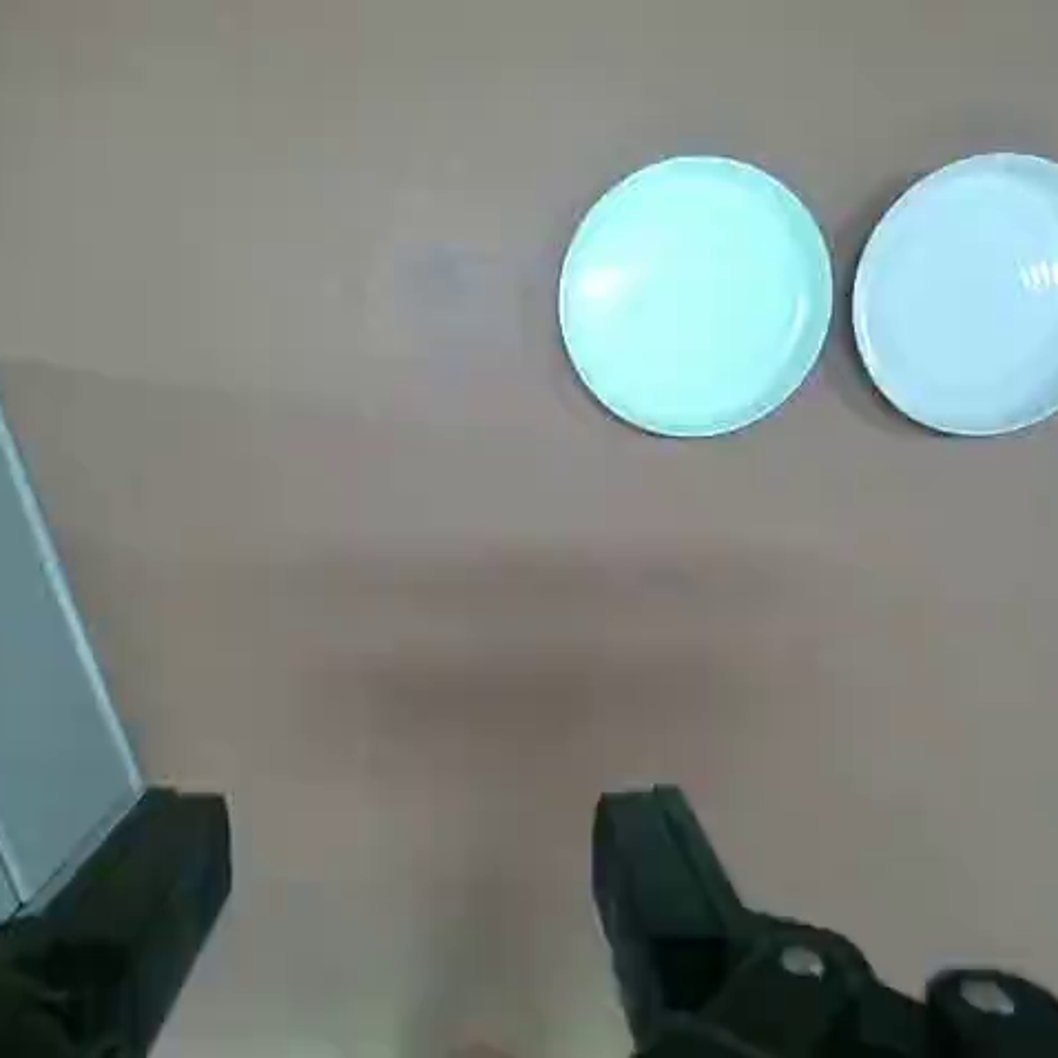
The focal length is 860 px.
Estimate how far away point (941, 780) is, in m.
0.649
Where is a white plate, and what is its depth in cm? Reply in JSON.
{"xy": [992, 273], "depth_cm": 58.5}
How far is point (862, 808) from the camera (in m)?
0.653
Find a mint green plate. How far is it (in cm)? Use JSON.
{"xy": [693, 284], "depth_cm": 59.0}
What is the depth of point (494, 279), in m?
0.592
